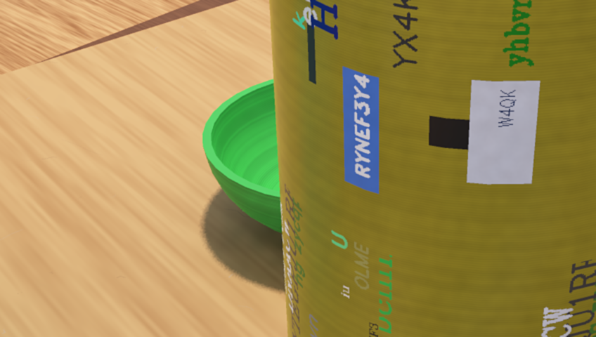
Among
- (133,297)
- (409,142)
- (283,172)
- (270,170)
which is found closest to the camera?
(409,142)

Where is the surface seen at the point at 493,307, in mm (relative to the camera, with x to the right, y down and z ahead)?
(37, 26, 215)

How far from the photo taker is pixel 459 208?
0.672 ft

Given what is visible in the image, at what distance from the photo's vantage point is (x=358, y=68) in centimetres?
20.0

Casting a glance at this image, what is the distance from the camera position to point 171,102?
476 millimetres

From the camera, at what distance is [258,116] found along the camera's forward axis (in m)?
0.418

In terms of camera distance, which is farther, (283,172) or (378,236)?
(283,172)

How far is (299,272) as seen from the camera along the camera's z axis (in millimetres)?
243

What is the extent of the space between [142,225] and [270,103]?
0.215ft

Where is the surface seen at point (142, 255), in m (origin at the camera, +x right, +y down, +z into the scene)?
(-0.052, 0.029, 0.384)

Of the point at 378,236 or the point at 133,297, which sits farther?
the point at 133,297

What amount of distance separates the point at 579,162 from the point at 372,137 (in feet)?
0.120

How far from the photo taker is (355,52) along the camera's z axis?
0.198m

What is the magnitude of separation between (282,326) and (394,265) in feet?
0.454

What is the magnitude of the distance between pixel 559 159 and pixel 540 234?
16 mm

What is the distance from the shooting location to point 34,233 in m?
0.398

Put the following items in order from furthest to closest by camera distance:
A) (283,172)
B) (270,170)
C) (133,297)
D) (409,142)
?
(270,170) → (133,297) → (283,172) → (409,142)

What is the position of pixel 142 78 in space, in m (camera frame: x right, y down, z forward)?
(-0.068, -0.039, 0.496)

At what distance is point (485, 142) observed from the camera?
196 mm

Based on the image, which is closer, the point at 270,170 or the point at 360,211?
the point at 360,211

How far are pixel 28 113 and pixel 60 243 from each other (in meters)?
0.099

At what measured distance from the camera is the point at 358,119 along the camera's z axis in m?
0.205

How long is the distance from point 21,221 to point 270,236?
9.0 centimetres
